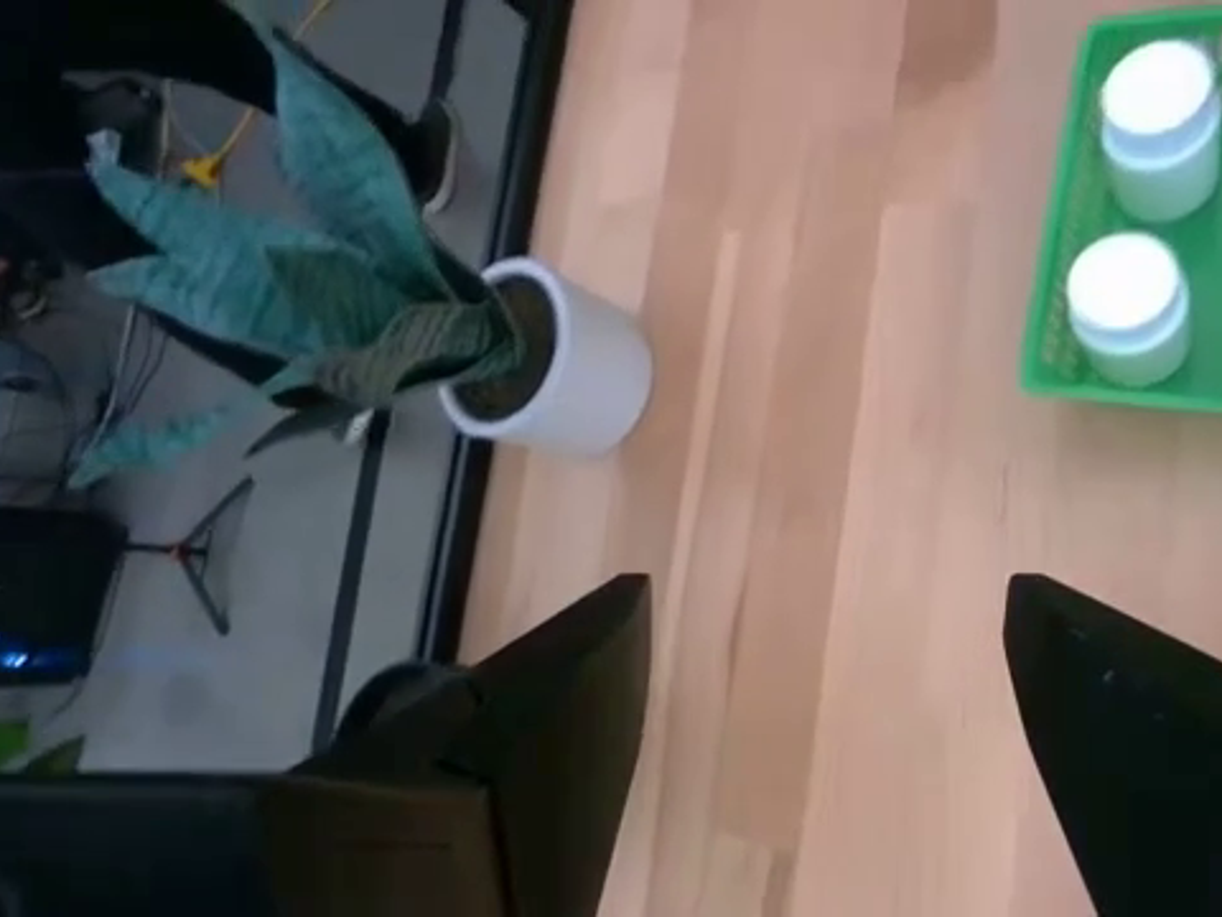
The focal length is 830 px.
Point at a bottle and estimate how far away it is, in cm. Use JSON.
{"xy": [1159, 98], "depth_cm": 28.8}
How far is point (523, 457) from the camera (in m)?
0.509
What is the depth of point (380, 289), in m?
0.349
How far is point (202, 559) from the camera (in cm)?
218.6
